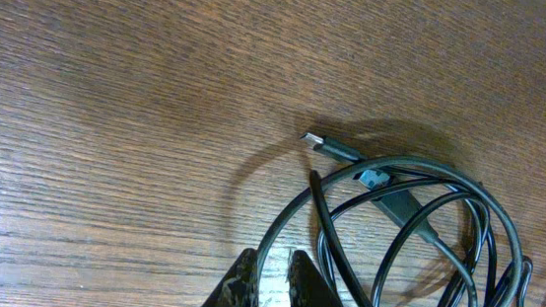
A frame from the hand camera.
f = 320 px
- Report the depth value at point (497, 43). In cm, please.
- About 13.8cm.
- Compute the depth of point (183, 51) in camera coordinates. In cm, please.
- About 11.3cm.
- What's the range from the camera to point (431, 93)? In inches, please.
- About 5.4in.
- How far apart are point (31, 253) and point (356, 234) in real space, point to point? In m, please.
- About 0.132m.
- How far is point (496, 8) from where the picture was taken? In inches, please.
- About 5.2in.
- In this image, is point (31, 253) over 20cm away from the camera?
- No.
